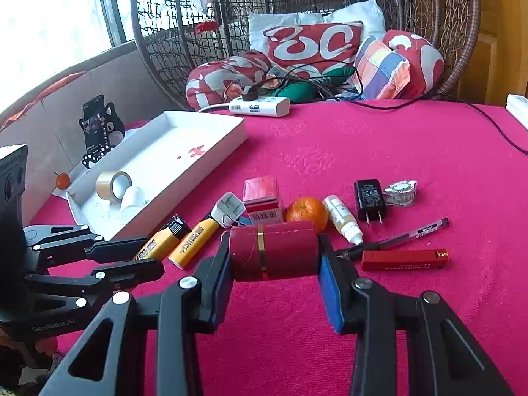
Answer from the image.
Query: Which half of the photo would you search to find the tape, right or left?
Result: Left
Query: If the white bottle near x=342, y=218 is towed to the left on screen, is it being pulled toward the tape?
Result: Yes
